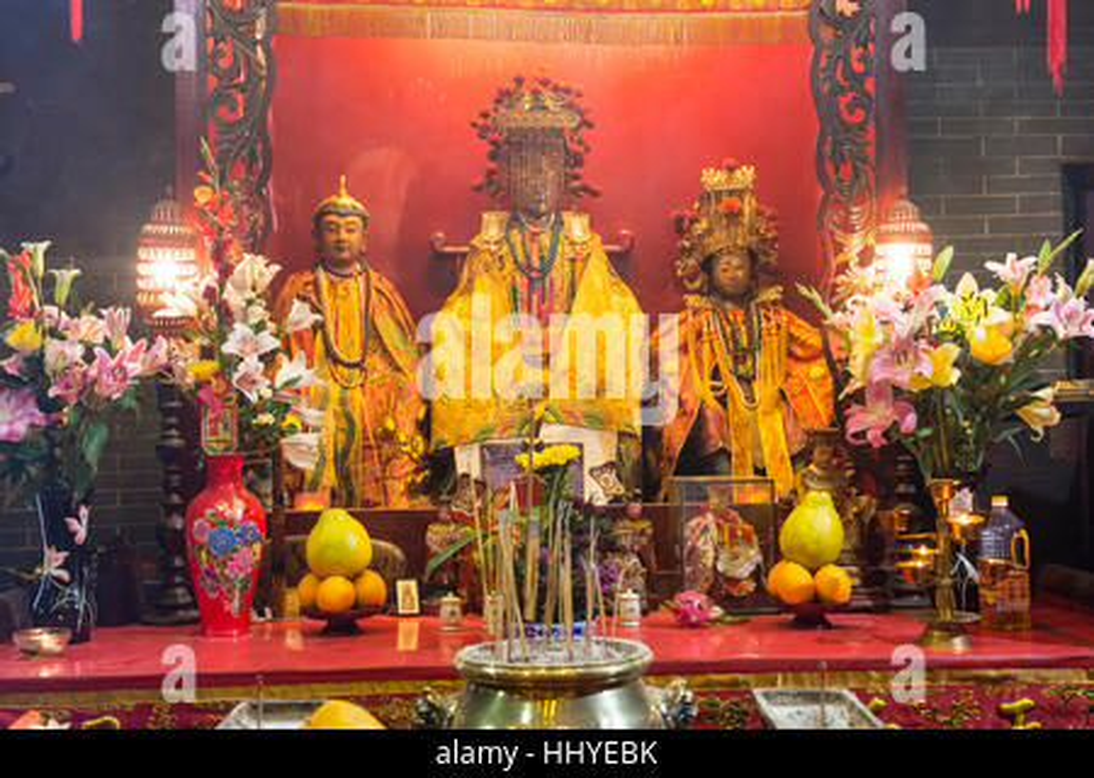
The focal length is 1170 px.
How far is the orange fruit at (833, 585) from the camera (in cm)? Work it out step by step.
Edges: (833, 564), (833, 605)
Real size ≈ 10.6 cm
Size in pixels = 605 - 564 = 41 px
Distance = focal length × real size / size in pixels = 1170 × 10.6 / 41 = 302.5 cm
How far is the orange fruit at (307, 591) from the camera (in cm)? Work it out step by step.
Edges: (310, 572), (303, 610)
Real size ≈ 9.8 cm
Size in pixels = √((310 - 303)² + (610 - 572)²) = 39 px
Distance = focal length × real size / size in pixels = 1170 × 9.8 / 39 = 294.0 cm
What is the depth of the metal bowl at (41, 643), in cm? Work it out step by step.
Edges: (12, 639), (70, 639)
Real size ≈ 13.7 cm
Size in pixels = 70 - 12 = 58 px
Distance = focal length × real size / size in pixels = 1170 × 13.7 / 58 = 276.4 cm
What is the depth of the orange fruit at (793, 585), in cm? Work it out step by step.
Edges: (766, 583), (815, 583)
Real size ≈ 12.5 cm
Size in pixels = 815 - 766 = 49 px
Distance = focal length × real size / size in pixels = 1170 × 12.5 / 49 = 298.5 cm
